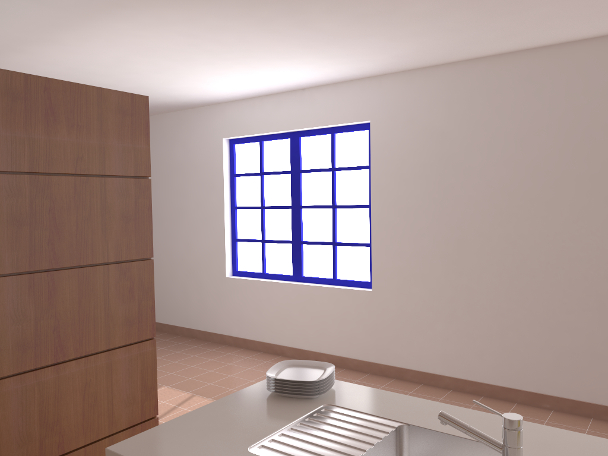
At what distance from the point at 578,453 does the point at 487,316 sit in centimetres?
261

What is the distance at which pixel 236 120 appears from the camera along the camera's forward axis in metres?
5.29

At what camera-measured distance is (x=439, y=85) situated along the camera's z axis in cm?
403

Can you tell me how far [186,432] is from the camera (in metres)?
1.54

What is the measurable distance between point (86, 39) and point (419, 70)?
2.41 m

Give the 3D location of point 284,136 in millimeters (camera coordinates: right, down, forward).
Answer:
(-191, -876, 5058)

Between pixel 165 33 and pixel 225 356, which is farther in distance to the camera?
pixel 225 356

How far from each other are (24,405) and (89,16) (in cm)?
201

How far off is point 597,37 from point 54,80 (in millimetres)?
3218

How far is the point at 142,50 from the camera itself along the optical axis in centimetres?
351

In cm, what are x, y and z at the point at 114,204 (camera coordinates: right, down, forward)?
(-88, -11, 244)

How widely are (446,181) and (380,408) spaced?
8.71ft

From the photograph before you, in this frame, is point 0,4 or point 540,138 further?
point 540,138

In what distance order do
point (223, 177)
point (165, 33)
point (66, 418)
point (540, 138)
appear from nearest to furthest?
point (66, 418), point (165, 33), point (540, 138), point (223, 177)

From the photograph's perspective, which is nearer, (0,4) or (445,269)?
(0,4)

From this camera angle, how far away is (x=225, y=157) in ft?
17.8

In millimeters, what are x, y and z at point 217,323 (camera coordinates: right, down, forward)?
(-915, 1010, 5578)

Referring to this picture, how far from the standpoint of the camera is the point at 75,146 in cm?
228

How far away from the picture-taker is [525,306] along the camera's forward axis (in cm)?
374

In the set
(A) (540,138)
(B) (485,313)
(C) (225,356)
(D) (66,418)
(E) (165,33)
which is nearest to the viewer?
(D) (66,418)

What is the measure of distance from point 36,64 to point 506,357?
13.2 ft

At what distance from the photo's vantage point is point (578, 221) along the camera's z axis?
351 centimetres

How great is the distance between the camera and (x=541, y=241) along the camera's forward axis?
144 inches
